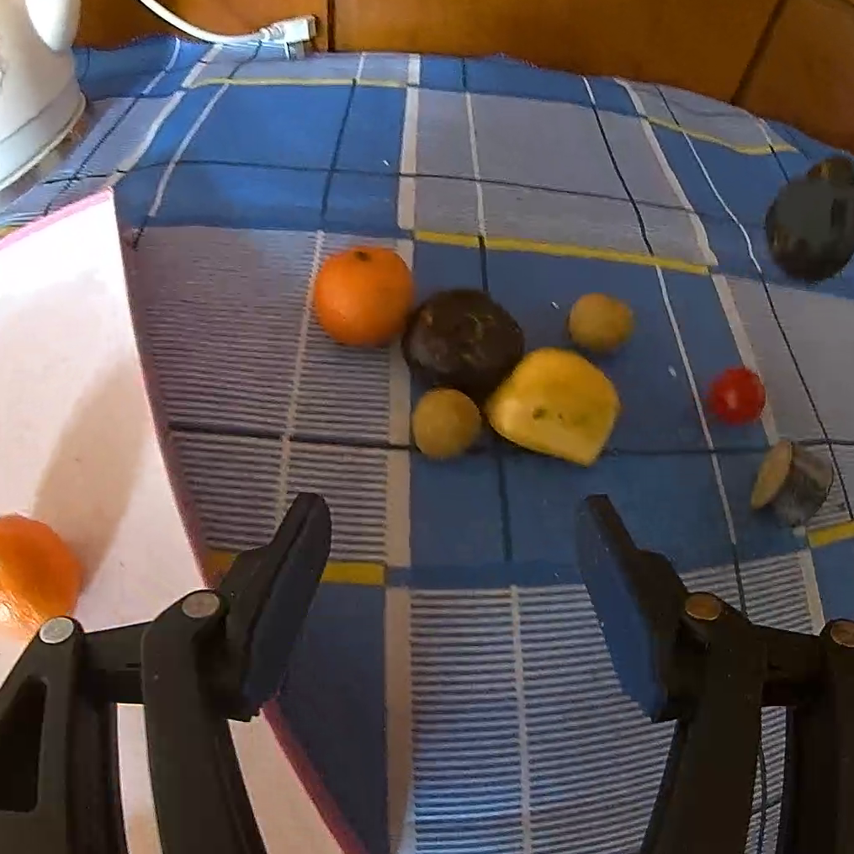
Select the object that is smaller in real life: the red tomato located at [739, 389] or the dark round fruit located at [463, 340].

The red tomato.

In terms of the image's left and right, which way does the dark round fruit located at [463, 340] go to reach the red tomato located at [739, 389]?

Right.

Someone wants to drag the yellow fruit located at [556, 405] to the red tomato located at [739, 389]. Do they drag it right or left in the picture?

Right.

